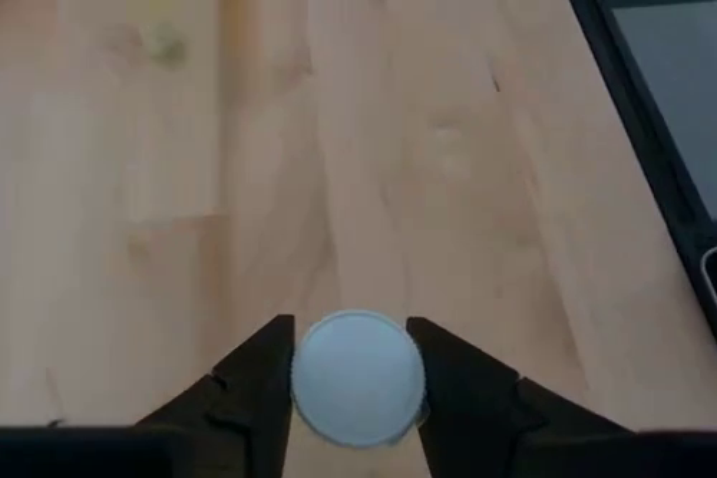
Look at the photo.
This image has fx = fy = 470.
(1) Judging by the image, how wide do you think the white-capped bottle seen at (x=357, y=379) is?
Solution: 0.026 metres wide.
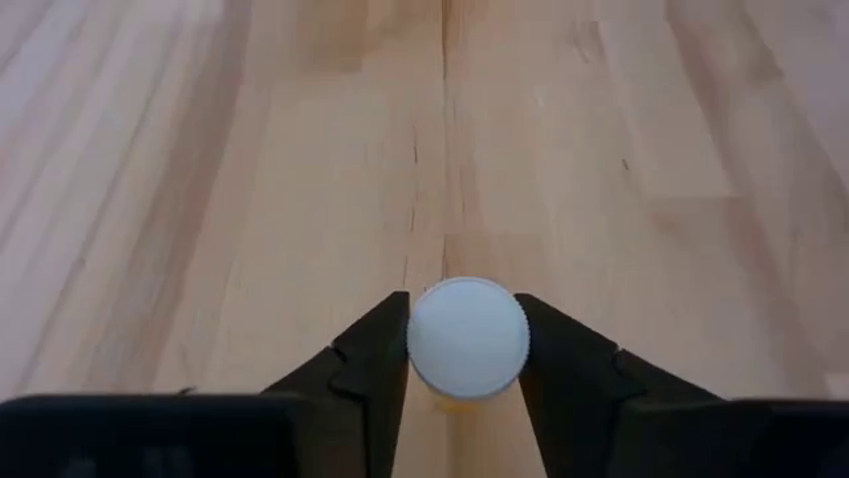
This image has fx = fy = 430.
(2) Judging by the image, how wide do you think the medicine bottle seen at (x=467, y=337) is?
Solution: 0.027 metres wide.
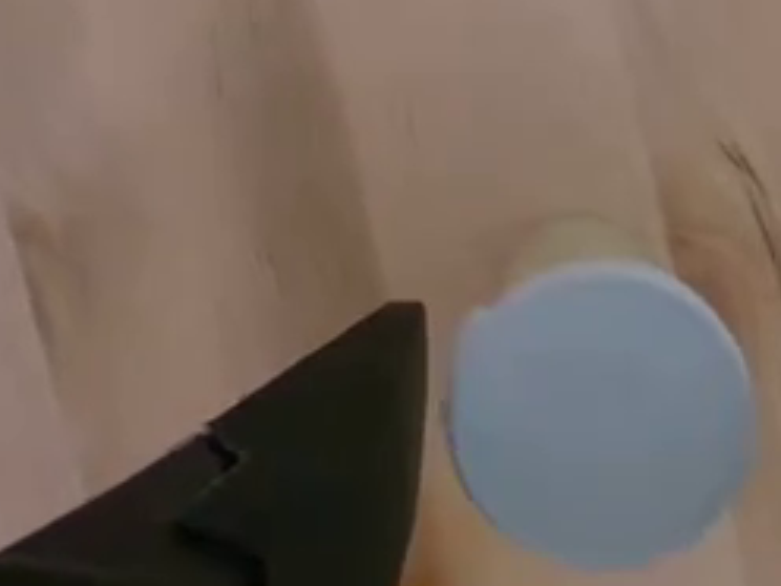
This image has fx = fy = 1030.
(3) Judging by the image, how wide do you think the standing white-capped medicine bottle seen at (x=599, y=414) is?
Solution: 0.026 metres wide.
